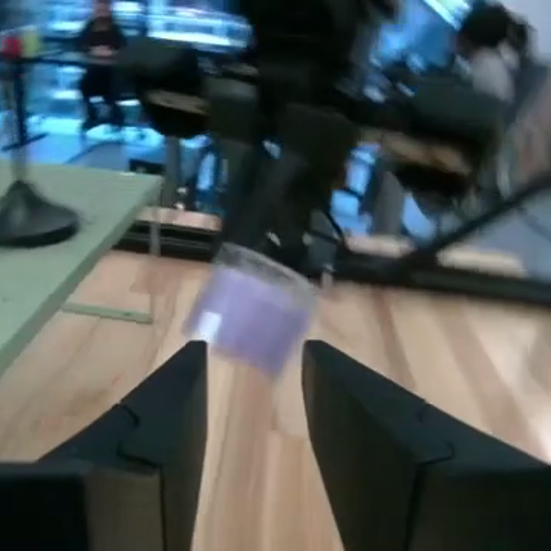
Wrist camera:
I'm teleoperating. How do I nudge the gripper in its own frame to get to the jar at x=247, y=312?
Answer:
0.3 centimeters to the right, 2.1 centimeters down and 7.9 centimeters forward
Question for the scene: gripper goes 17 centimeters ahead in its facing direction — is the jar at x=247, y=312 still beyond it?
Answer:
No
